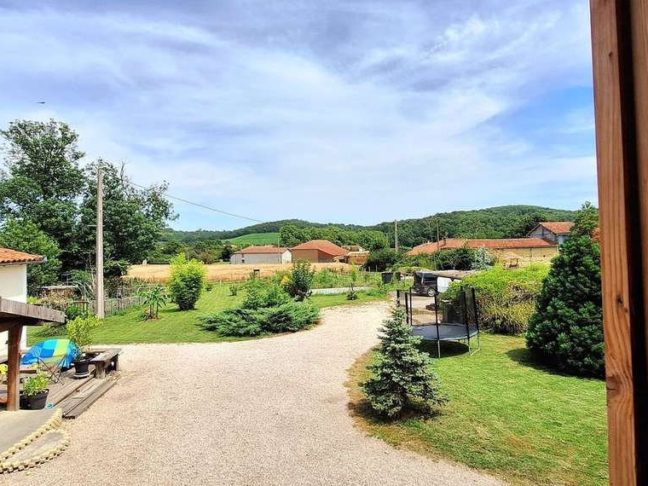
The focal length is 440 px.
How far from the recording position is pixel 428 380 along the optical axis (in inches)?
272

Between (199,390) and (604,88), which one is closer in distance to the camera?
(604,88)

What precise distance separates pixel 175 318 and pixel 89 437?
40.0 ft

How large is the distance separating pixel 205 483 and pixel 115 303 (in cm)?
1854

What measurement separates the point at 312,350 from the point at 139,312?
1123 cm

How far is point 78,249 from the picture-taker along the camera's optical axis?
88.1ft

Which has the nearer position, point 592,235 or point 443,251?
point 592,235

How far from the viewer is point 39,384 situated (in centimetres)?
767

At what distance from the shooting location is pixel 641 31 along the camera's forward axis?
2.60 ft

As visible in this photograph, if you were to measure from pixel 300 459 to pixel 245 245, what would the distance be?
65092 mm

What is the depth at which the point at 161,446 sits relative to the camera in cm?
638

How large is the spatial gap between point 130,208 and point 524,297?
79.9 ft

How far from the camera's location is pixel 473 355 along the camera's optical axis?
1070cm

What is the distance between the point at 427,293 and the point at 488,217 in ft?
166

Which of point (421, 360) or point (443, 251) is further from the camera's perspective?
point (443, 251)

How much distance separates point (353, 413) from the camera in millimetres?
7387

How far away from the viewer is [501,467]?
210 inches

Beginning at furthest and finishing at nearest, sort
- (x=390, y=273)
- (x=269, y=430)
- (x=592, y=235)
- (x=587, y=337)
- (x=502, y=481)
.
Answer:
(x=390, y=273), (x=592, y=235), (x=587, y=337), (x=269, y=430), (x=502, y=481)

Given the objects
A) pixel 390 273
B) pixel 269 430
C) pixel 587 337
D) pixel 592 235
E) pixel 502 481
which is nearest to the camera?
pixel 502 481

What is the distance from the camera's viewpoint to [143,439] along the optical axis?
6.64 metres

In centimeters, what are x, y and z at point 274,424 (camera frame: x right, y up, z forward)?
(-81, -289, 710)

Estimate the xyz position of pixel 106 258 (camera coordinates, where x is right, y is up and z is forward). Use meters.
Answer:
(-13.82, -0.97, 27.51)

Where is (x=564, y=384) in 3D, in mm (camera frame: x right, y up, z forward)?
(4421, -2600, 8198)
